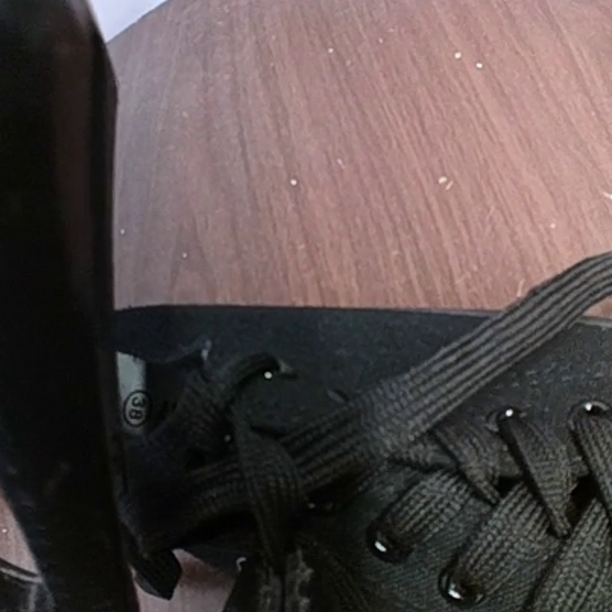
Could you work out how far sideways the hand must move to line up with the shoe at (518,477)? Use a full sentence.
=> The lateral shift required before the jaws line up with the shoe at (518,477) is 4.2cm right.
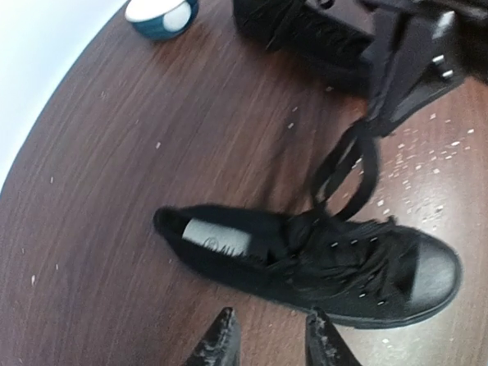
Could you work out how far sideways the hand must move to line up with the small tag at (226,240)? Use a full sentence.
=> The lateral shift required before the jaws line up with the small tag at (226,240) is 3.3cm left.
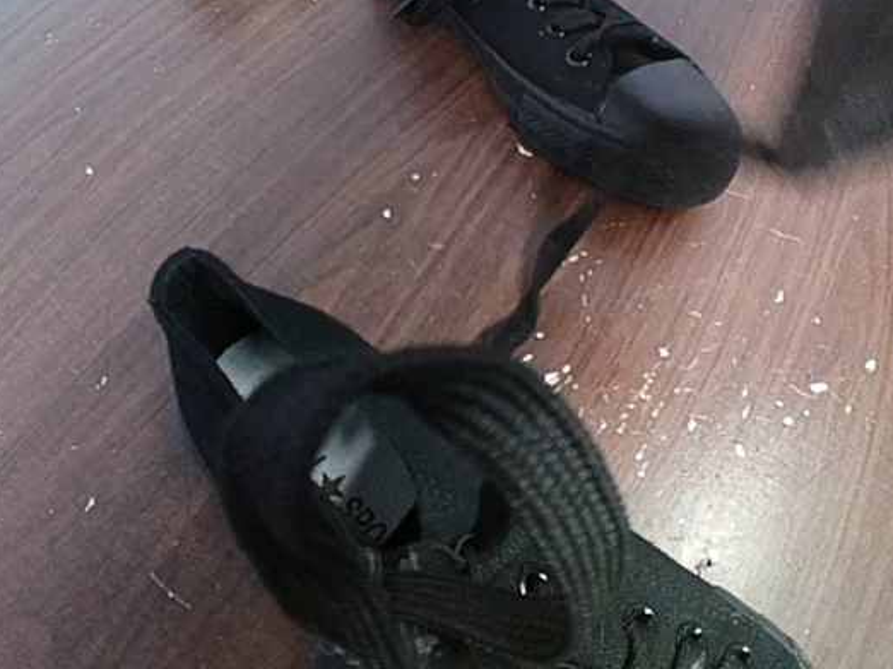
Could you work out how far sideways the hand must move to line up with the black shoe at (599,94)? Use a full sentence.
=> The lateral shift required before the jaws line up with the black shoe at (599,94) is 7.8cm right.
